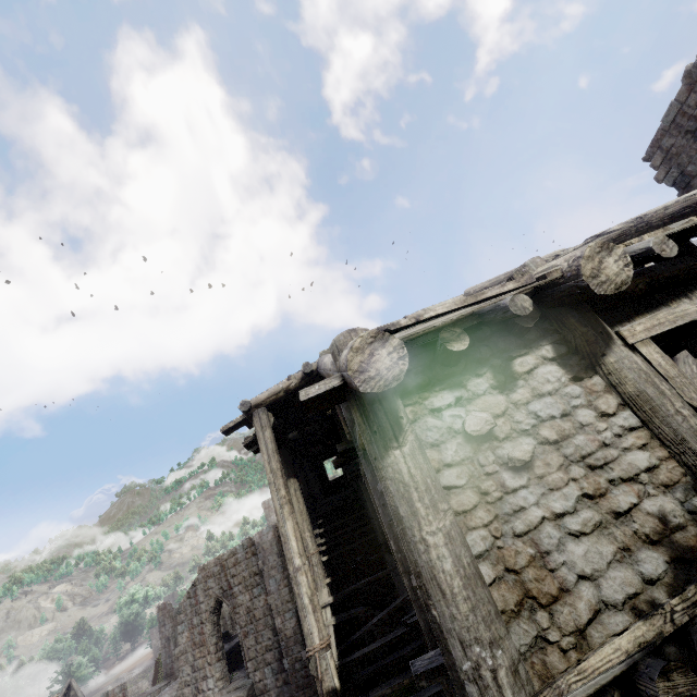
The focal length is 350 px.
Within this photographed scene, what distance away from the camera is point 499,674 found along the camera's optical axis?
2.43 m

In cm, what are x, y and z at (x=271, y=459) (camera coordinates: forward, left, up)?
(837, 184, -265)

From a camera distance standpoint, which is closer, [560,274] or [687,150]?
[560,274]

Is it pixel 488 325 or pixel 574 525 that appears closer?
pixel 574 525

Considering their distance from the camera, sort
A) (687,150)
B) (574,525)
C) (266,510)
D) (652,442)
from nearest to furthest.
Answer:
1. (574,525)
2. (652,442)
3. (687,150)
4. (266,510)

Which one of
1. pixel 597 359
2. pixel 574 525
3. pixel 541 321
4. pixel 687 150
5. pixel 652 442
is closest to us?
pixel 574 525

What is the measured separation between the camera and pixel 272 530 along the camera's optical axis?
18750 mm

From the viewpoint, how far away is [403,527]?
10.0 feet

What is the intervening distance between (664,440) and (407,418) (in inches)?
94.7

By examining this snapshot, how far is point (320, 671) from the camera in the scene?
6.36 meters

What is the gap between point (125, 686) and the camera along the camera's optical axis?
2141 cm

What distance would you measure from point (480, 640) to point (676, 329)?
415cm

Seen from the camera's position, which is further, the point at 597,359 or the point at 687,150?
the point at 687,150

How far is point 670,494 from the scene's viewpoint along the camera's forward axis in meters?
3.09

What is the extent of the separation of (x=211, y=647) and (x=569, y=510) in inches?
917

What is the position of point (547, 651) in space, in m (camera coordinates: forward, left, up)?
(2.56, -1.46, -2.23)

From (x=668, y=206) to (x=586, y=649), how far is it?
5.16 metres

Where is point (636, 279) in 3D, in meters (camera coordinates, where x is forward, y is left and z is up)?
(4.38, -3.62, 0.87)

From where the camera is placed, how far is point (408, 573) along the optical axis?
484cm

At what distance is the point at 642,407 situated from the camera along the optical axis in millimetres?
3443

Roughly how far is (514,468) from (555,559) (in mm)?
746

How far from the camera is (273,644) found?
17.3 m

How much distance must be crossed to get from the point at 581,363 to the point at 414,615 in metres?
5.51
